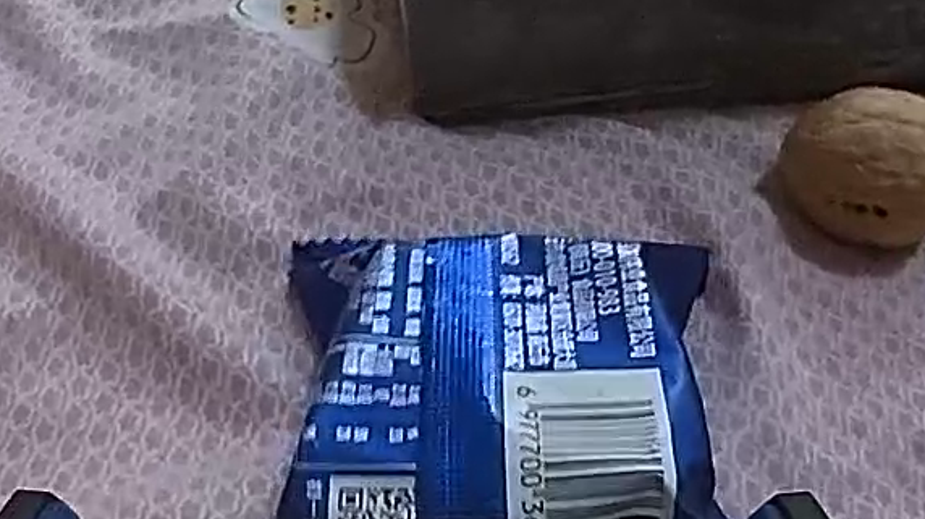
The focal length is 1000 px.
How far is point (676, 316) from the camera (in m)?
0.14
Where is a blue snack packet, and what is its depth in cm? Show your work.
Pixel: (505, 474)
Edges: (295, 457), (707, 440)
Apparent size = sqrt((707 - 295)^2 + (457 - 440)^2) = 412 px
Physical size ≈ 5.4 cm
Distance = focal length * physical size / apparent size = 1000 * 5.4 / 412 = 13.1 cm
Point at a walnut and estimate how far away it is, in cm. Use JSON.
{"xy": [864, 160], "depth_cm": 16.4}
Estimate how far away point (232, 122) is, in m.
0.19
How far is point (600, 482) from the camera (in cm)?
12.1
